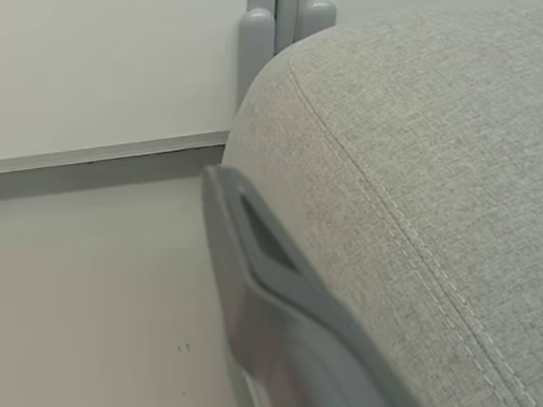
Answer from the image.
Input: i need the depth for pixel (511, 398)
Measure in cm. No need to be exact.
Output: 28
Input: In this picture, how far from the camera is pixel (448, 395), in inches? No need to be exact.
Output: 12
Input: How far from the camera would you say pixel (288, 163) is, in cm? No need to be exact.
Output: 41
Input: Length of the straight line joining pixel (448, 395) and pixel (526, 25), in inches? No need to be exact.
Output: 10
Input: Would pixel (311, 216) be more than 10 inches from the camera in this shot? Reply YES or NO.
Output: YES
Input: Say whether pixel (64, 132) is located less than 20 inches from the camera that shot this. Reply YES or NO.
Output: NO
